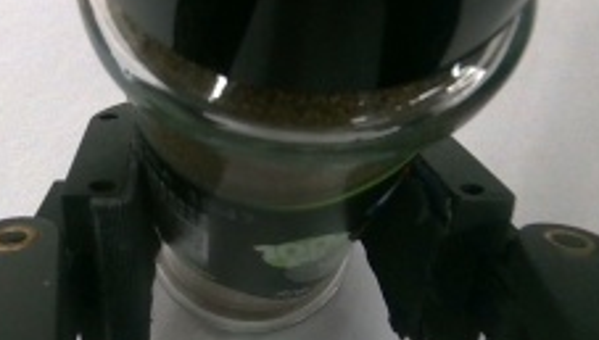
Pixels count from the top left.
From the viewpoint of this photo, pixel <127, 309> is 6 centimetres away.
Comparing pixel <212, 35> and pixel <344, 317>, the smaller distance from the camera belongs to pixel <212, 35>.
The depth at pixel <573, 83> is 15 centimetres.
Comparing pixel <362, 320> and pixel <72, 233>, the smaller distance from the camera belongs to pixel <72, 233>.
The direct distance between pixel <127, 309> and pixel <72, 233> works out to 1 centimetre.
The estimated depth of pixel <96, 156> from the camera is 7 centimetres.
The actual distance between pixel <96, 156> and pixel <573, 83> is close to 13 centimetres.
The 3D distance between pixel <212, 35> and pixel <362, 320> comes to 9 centimetres.
